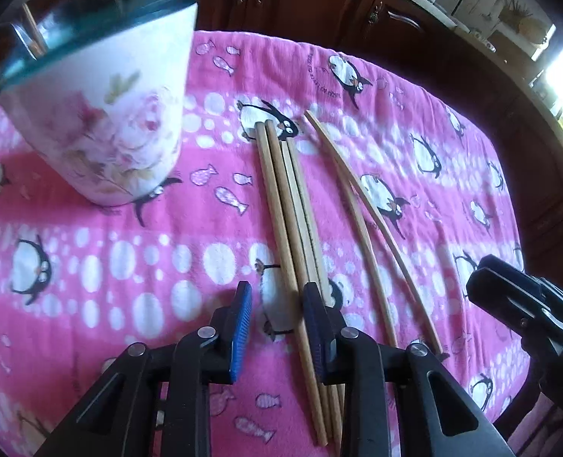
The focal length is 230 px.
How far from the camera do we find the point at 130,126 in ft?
0.270

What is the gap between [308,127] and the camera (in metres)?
0.199

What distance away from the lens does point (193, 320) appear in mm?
112

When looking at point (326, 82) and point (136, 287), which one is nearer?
point (136, 287)

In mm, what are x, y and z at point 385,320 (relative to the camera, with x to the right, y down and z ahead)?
(71, 61, 137)

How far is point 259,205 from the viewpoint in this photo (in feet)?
0.500

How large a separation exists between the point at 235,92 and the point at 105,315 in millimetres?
202

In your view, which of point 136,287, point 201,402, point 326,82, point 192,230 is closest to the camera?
point 201,402

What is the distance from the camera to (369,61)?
699 millimetres

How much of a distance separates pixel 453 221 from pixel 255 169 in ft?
0.702

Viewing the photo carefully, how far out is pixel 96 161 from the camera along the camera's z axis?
0.275ft

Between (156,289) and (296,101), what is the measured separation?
196mm

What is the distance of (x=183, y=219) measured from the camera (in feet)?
0.441

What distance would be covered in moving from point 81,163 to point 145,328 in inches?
3.65

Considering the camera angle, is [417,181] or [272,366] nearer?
[272,366]

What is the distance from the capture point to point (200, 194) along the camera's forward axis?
0.145 metres

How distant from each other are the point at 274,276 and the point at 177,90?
0.119m

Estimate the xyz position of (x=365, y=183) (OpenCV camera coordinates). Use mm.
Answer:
(72, -39, 189)

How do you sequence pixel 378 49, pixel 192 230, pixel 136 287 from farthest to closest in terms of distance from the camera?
pixel 378 49, pixel 192 230, pixel 136 287

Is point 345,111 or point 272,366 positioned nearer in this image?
point 272,366

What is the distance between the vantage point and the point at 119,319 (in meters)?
0.099

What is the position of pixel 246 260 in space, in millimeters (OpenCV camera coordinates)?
(-21, 18, 134)

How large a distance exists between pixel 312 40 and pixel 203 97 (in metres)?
0.713
